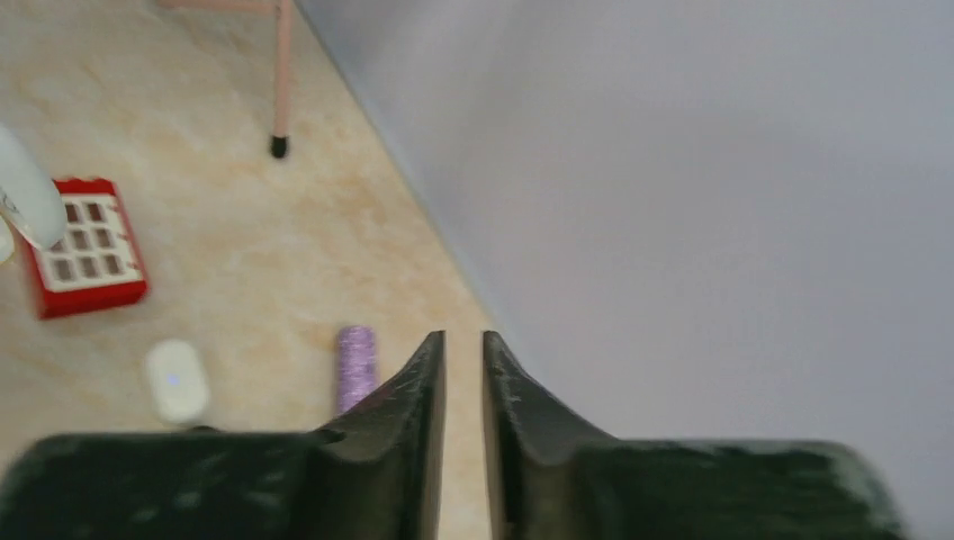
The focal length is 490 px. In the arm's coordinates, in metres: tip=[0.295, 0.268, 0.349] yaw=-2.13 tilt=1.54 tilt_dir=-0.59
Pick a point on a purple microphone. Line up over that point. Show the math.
Purple microphone: pixel (356, 338)
Spot straight below the gripper: (122, 509)
Offset right in the image ≈ 0.131 m
Offset up in the image ≈ 0.174 m
Image right, in the arm's axes = (cos(yaw), sin(yaw)) = (cos(-2.13), sin(-2.13)) = (-0.531, -0.848)
Image up, in the arm's axes = (-sin(yaw), cos(yaw)) = (0.848, -0.531)
Move = offset right * image right + offset up * image up = 0.131 * (-0.531, -0.848) + 0.174 * (0.848, -0.531) = (0.078, -0.203) m
Target = tip + move = (0.295, 0.268) + (0.078, -0.203) = (0.373, 0.065) m
Distance to move = sqrt(0.078^2 + (-0.203)^2) = 0.217 m
Lined up before the move (within 0.02 m)? 0.217 >= 0.02, so no
